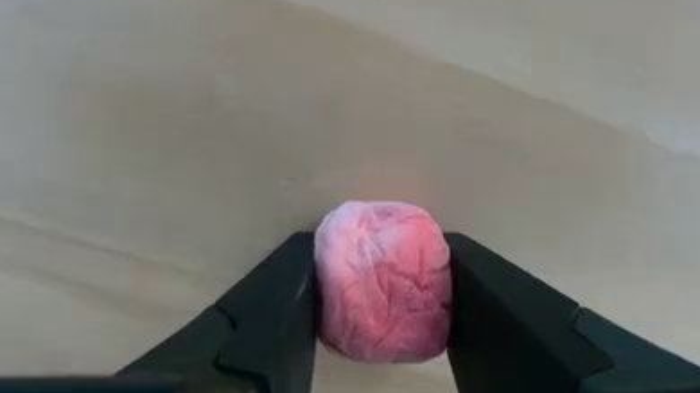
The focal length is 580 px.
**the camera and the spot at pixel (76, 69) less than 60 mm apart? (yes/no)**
no

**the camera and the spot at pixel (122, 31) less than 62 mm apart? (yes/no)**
no

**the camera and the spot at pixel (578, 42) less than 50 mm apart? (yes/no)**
no

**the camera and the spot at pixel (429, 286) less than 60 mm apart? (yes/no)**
no

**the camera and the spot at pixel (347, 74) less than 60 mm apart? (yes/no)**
no

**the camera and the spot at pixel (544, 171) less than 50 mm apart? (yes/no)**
no

